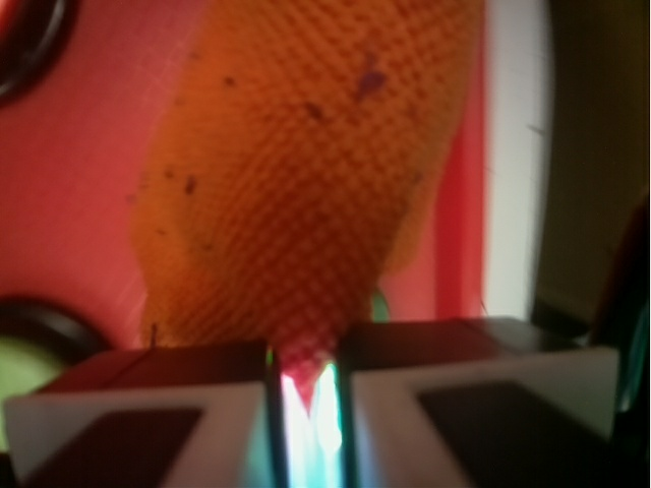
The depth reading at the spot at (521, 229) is 172 millimeters.
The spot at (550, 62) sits 147 millimeters from the camera.
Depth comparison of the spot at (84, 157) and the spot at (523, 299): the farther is the spot at (523, 299).
